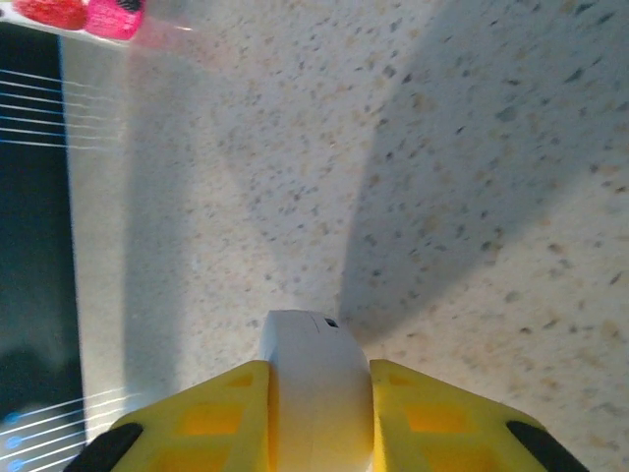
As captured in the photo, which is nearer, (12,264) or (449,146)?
(449,146)

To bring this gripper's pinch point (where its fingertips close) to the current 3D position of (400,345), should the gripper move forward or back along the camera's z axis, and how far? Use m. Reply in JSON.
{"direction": "forward", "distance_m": 0.025}

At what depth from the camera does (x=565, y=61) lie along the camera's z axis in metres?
0.080

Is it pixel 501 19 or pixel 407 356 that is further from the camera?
pixel 407 356

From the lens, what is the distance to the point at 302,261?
0.500 ft

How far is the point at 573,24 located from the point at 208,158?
17.4 centimetres

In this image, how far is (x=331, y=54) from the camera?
0.134 meters

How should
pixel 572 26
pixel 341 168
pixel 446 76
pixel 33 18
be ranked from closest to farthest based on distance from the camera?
pixel 572 26, pixel 446 76, pixel 341 168, pixel 33 18

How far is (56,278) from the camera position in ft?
2.073

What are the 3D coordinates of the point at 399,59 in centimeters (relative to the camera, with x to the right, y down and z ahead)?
(2.5, -5.3, 11.2)

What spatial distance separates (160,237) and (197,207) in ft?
0.226

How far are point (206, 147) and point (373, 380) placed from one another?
17.1 centimetres

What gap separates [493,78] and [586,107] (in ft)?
0.073

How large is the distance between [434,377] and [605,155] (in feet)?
0.227

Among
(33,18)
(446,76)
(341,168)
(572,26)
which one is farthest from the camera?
(33,18)

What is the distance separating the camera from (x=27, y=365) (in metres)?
0.601

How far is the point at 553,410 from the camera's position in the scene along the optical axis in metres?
0.085

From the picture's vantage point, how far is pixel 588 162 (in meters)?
0.078

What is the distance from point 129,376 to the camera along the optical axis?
0.372m

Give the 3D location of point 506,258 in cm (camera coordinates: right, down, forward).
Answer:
(4.6, 0.4, 9.2)

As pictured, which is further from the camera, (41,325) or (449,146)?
(41,325)

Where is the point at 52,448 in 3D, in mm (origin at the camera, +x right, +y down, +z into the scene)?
(-427, 339, 617)

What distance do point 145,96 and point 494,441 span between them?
0.312 metres

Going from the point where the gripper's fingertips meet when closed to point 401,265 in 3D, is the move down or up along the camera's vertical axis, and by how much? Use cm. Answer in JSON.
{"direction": "up", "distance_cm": 2.7}

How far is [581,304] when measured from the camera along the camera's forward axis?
0.080 meters

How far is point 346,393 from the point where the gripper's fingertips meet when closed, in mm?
9

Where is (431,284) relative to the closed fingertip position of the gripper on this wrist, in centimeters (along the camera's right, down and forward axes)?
(3.1, -2.2, 1.5)
